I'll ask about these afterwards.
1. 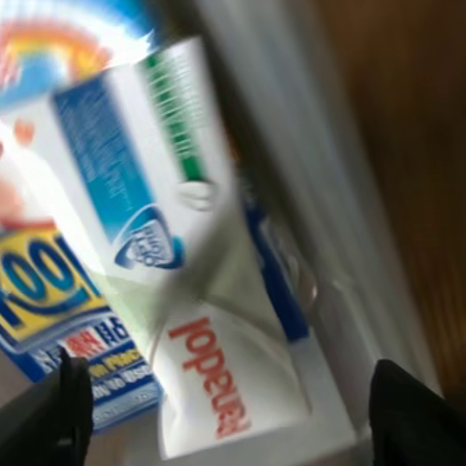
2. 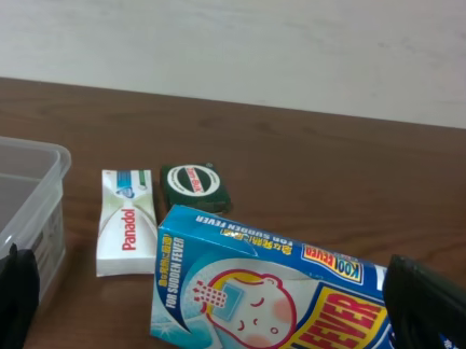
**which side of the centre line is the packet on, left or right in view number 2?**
left

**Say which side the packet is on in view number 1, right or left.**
left

